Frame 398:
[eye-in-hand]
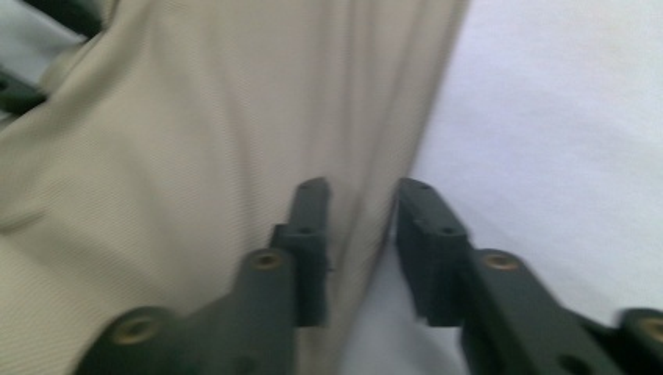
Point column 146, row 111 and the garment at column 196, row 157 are 33mm apart.
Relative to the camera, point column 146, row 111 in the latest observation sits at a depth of 124mm.
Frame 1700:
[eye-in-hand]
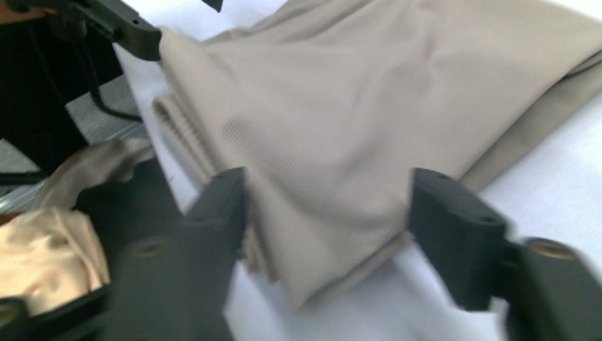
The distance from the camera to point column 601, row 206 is 125mm.
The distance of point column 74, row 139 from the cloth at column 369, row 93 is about 402mm.
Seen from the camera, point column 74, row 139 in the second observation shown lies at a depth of 393mm.
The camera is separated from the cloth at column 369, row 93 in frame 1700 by 156mm.
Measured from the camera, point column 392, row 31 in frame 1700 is 184mm away.
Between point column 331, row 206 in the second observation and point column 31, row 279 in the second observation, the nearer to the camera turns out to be point column 331, row 206 in the second observation.
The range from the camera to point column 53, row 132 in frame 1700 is 374mm.
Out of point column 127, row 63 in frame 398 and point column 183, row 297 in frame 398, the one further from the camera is point column 127, row 63 in frame 398.
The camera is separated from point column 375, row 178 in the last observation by 116mm.
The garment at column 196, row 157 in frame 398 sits 110mm from the camera.
